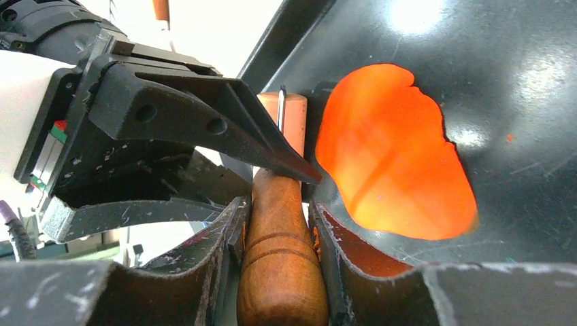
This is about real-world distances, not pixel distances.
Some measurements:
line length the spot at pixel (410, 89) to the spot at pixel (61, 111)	16.3 cm
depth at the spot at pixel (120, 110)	9.3 cm
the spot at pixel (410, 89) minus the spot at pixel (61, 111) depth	6.6 cm
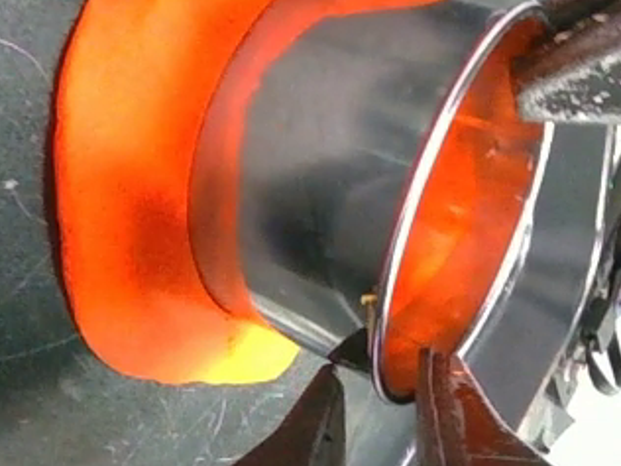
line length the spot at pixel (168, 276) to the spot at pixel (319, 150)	3.4 cm
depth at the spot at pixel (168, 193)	13.2 cm
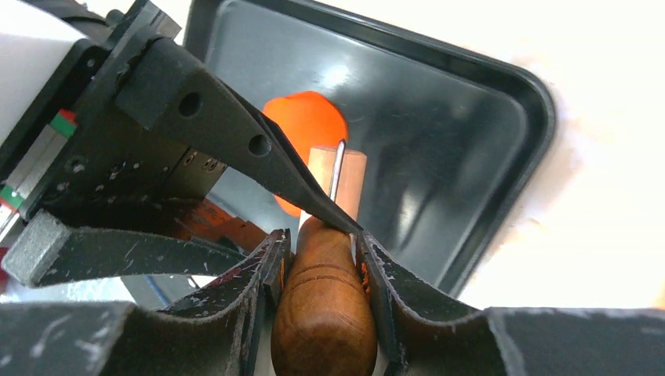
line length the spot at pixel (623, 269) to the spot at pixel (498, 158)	10.0 cm
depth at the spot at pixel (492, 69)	21.0 cm
